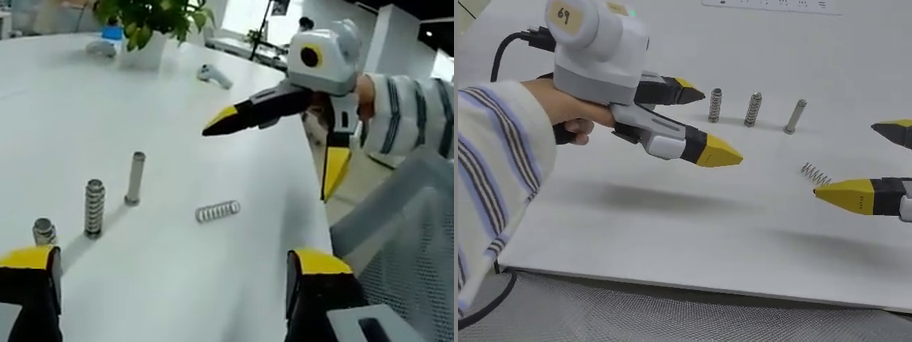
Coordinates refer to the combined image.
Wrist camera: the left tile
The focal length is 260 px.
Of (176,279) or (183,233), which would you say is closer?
(176,279)

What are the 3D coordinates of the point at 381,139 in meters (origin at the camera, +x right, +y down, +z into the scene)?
(0.205, -0.031, 0.292)

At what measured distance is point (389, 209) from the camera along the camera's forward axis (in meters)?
0.273

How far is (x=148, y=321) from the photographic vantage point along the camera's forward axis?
158 mm

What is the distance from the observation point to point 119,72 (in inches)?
25.02

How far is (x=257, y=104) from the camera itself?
0.296 m

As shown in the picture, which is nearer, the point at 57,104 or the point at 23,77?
the point at 57,104

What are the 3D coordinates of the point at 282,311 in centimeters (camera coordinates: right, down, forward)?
(5.2, 12.4, 19.9)

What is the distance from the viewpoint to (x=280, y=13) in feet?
8.045

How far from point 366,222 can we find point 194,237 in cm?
21.7

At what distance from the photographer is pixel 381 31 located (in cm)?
349.9

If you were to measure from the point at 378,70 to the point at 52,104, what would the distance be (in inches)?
180.96

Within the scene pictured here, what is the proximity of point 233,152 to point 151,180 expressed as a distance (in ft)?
0.557

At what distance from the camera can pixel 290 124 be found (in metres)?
0.659

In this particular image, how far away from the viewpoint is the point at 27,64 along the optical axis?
500mm

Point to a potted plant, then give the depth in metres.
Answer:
(150, 13), 0.603 metres

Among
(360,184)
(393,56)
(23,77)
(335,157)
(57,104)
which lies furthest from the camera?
(393,56)

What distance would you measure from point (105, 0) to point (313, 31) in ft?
2.150
